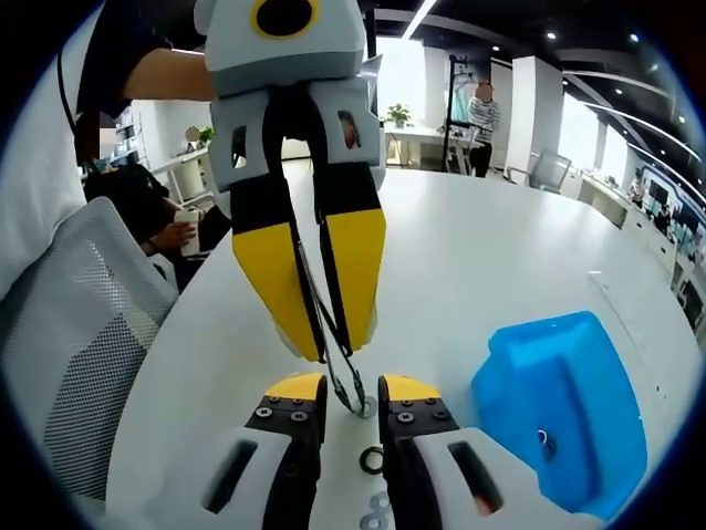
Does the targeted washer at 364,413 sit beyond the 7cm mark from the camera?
Yes.
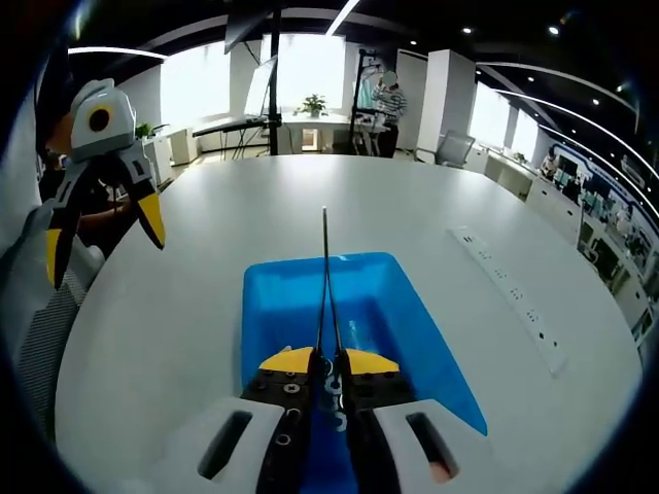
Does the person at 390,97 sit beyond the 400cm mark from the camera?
No.
